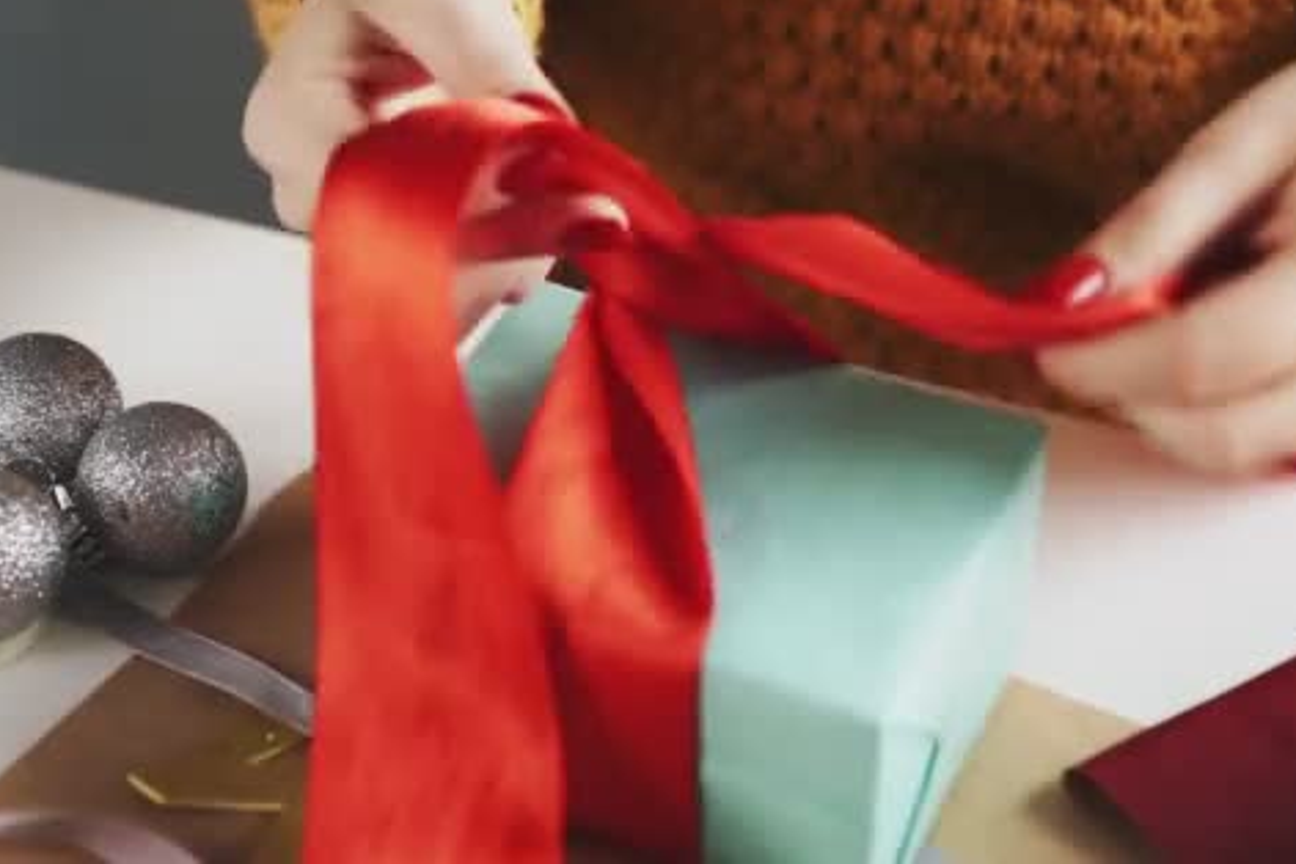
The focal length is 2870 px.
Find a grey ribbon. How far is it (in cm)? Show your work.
Position in the image: (188, 653)
Edge pixels: (64, 587), (312, 716)
Apparent size = sqrt((312 - 64)^2 + (716 - 587)^2) = 280 px
Actual size ≈ 8.7 cm
Depth = focal length * actual size / apparent size = 2870 * 8.7 / 280 = 89.2 cm
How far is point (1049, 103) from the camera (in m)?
1.005
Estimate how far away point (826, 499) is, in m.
0.801
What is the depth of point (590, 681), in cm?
79.0
